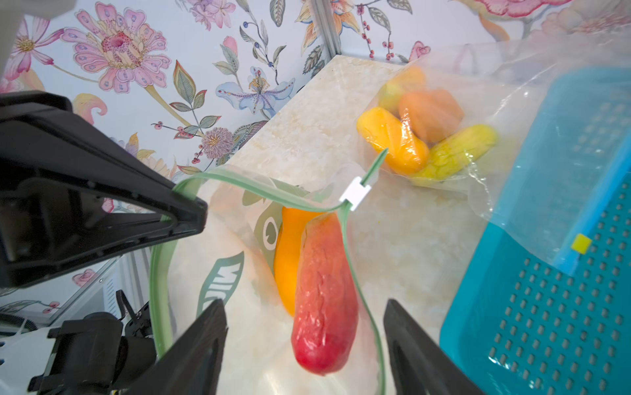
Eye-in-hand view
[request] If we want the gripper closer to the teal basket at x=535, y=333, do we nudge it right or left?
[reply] right
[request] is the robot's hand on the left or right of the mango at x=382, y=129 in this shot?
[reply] left
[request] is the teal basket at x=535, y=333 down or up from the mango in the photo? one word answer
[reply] down
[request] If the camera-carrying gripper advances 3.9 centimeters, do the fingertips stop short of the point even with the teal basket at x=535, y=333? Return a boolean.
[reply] true
